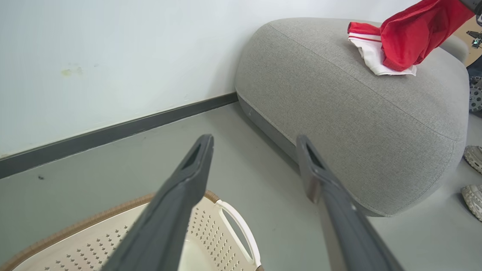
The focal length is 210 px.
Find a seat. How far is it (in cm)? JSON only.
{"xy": [341, 99], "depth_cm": 42.0}
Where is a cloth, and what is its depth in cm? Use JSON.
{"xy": [406, 34], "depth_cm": 39.5}
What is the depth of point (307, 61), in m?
0.453
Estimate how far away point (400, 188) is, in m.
0.397
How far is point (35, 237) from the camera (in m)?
0.329
